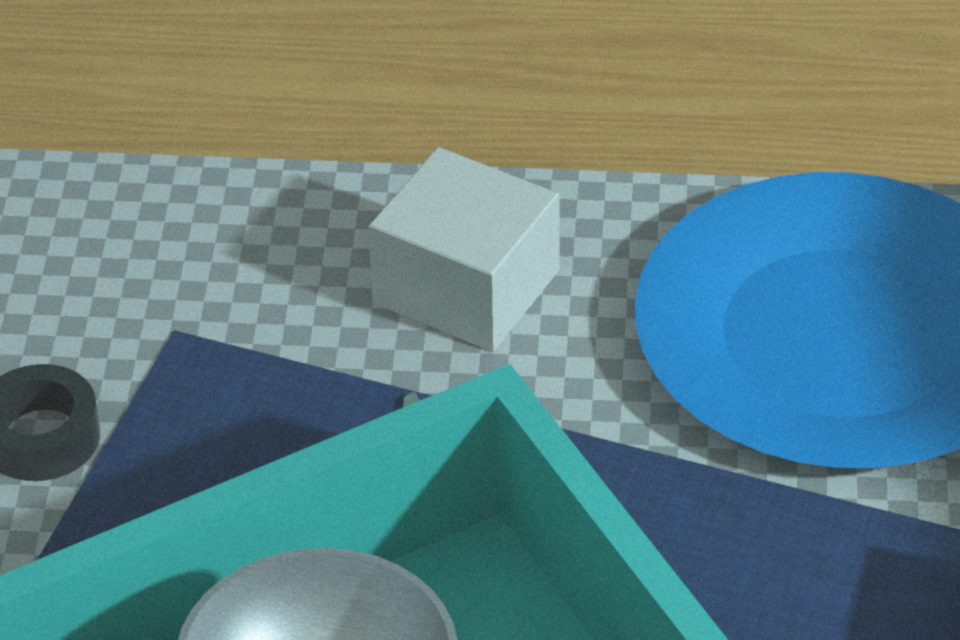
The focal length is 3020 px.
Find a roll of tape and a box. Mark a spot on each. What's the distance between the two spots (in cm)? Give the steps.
Roll of tape: at (57, 443), depth ≈ 127.2 cm
Box: at (465, 248), depth ≈ 130.8 cm
Offset in the image plane ≈ 19.1 cm
Depth offset = 130.8 - 127.2 = 3.6 cm
Distance = sqrt(offset in the image plane^2 + depth offset^2) = sqrt(19.1^2 + 3.6^2) = 19.4 cm
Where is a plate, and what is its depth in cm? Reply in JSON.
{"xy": [813, 318], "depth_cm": 133.8}
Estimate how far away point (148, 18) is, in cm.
245.8
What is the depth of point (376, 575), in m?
1.152
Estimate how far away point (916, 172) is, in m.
2.316
